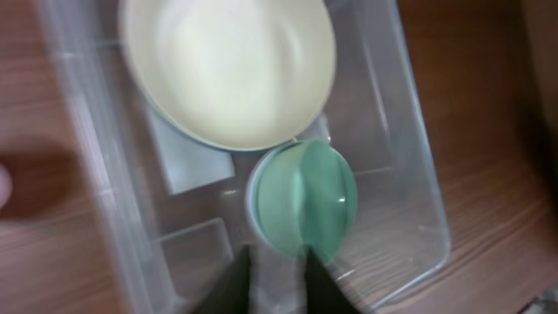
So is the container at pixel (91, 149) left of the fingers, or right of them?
Left.
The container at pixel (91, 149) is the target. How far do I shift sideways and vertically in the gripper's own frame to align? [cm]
18.2 cm left / 4.1 cm down.
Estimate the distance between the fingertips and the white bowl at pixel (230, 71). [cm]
Approx. 25.5 cm.
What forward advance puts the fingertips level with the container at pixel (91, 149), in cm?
Approx. 17.7 cm.
